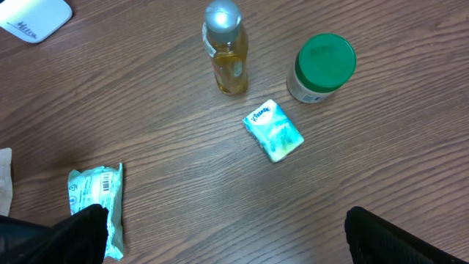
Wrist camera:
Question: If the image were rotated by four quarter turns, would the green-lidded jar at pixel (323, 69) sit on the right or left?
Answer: Right.

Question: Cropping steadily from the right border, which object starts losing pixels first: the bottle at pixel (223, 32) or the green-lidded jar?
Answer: The green-lidded jar.

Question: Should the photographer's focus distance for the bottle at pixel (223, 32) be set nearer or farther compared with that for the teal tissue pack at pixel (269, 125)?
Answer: Nearer.

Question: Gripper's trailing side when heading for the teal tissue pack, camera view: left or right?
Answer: Left.

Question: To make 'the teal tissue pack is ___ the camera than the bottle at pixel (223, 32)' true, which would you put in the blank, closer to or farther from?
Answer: Farther from.

